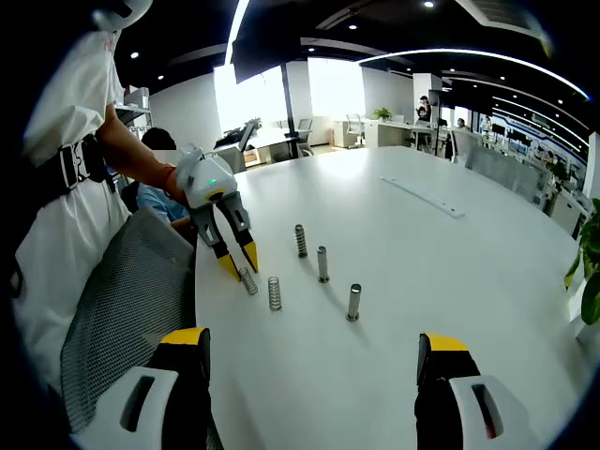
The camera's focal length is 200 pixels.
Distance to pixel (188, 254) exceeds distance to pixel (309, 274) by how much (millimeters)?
by 64 mm
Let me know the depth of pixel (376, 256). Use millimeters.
I'd estimate 316 mm.
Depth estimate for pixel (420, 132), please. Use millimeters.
3195 mm from the camera.
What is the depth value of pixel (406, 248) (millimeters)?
322 mm from the camera.
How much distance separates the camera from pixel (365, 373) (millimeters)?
Roughly 171 mm from the viewpoint.
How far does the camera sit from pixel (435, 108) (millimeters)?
Maybe 2663 mm.
